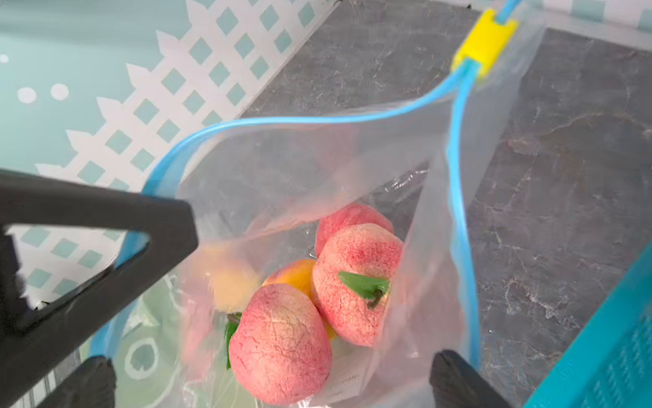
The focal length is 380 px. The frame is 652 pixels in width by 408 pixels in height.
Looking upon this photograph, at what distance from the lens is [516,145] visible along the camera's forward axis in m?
0.395

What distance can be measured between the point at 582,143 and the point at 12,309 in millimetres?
425

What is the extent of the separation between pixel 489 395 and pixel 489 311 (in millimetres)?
281

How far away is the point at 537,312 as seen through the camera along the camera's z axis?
334 mm

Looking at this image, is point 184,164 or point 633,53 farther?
point 633,53

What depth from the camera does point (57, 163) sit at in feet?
1.603

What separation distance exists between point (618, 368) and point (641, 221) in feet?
0.466

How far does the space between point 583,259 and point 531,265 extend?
35 mm

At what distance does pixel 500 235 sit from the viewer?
36.6 centimetres

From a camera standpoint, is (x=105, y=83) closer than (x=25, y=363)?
No

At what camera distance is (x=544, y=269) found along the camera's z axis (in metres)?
0.345

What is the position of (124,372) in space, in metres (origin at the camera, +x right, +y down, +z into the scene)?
(-0.239, 0.184, 0.431)

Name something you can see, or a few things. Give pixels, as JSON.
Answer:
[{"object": "yellow slider", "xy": [483, 40]}]

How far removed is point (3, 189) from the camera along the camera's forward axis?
0.289 ft

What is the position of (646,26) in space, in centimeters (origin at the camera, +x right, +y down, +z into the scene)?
(31.3, -16.7, 41.7)

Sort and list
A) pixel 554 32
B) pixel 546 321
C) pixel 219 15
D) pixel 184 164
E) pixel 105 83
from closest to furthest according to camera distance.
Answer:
pixel 184 164 → pixel 546 321 → pixel 554 32 → pixel 105 83 → pixel 219 15

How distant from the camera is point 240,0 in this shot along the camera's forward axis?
554 mm

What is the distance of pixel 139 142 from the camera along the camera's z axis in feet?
1.827
